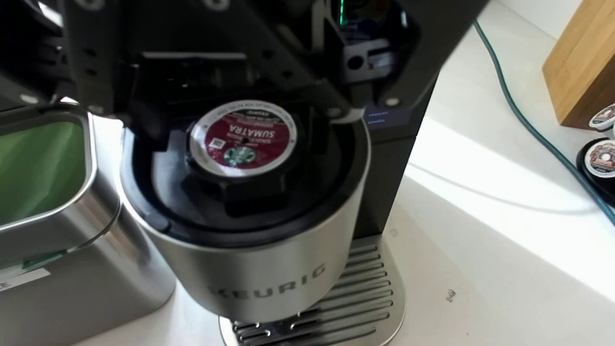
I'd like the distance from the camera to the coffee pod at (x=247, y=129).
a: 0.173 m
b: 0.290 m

a: 0.173 m

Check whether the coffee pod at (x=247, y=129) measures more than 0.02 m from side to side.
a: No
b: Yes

b: Yes

